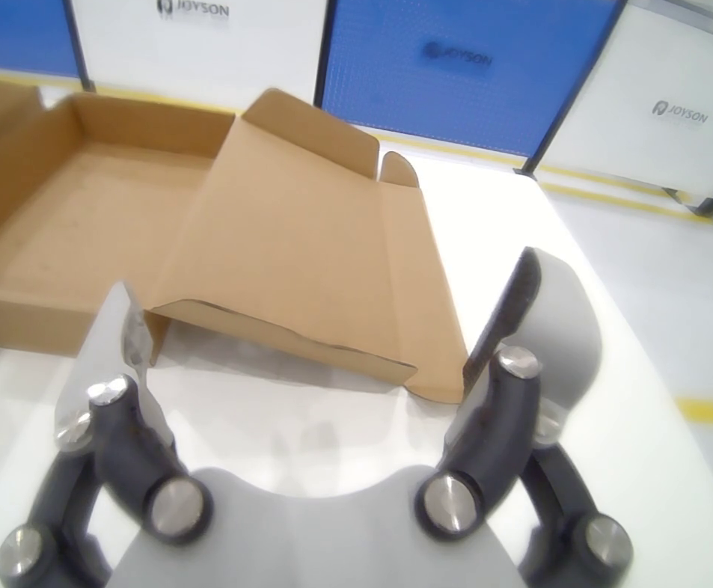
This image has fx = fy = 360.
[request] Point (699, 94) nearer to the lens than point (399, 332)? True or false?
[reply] false
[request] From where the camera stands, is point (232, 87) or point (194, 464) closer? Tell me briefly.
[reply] Of point (232, 87) and point (194, 464), the camera is closer to point (194, 464).
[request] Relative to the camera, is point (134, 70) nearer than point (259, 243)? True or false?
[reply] false
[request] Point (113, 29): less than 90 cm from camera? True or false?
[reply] false
